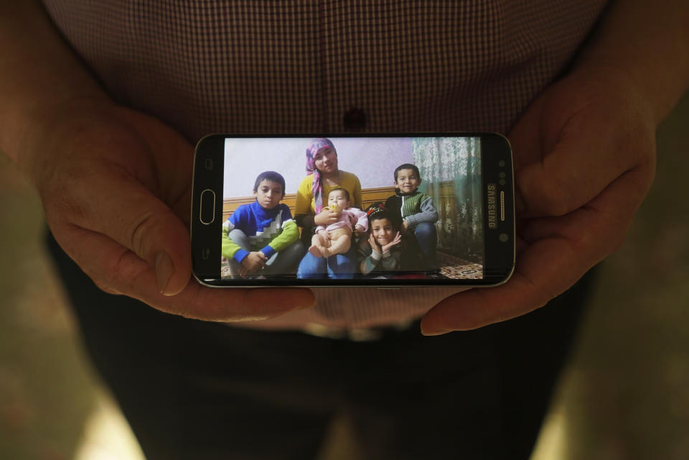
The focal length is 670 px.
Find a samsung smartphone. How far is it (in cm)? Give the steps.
Position in the image: (360, 208)
Endpoints: (194, 210), (512, 208)
Apparent size = sqrt((512 - 194)^2 + (210 - 208)^2) = 318 px
Real size ≈ 14.2 cm
Distance = focal length * real size / apparent size = 670 * 14.2 / 318 = 29.9 cm
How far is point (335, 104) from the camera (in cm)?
29.8
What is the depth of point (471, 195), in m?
0.299
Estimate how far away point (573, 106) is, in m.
0.299
